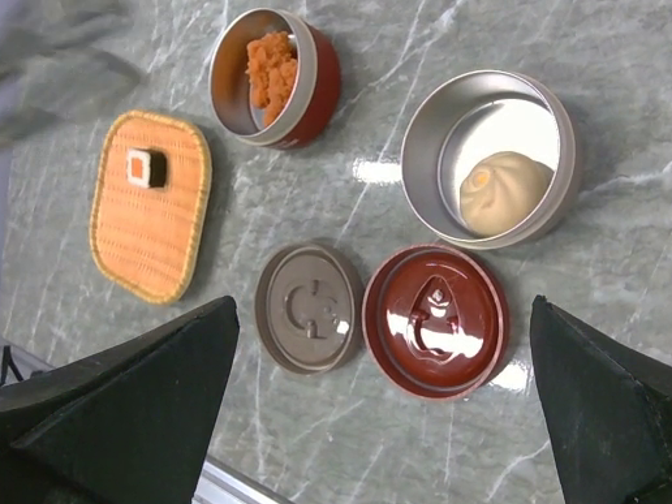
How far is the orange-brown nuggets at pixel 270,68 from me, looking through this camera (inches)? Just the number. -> 17.5
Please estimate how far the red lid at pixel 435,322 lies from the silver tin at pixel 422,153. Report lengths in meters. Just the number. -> 0.127
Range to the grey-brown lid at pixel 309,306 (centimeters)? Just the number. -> 45.8
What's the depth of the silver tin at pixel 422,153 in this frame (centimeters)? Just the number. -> 36.8
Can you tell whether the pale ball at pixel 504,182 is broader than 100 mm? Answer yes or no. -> No
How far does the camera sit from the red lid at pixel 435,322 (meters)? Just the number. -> 0.390
